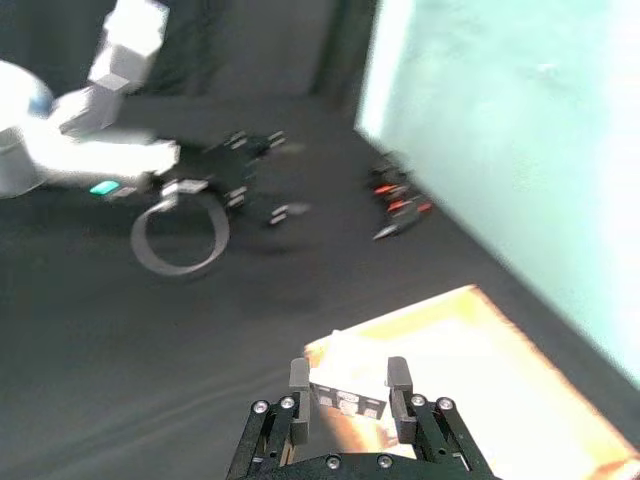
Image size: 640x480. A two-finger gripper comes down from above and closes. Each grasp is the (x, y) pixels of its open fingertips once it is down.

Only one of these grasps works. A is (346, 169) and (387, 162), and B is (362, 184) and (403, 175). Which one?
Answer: B

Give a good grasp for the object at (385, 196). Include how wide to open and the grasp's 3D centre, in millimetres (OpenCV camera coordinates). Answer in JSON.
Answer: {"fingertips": [[369, 196], [418, 225]], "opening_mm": 83, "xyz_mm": [106, -43, 561]}

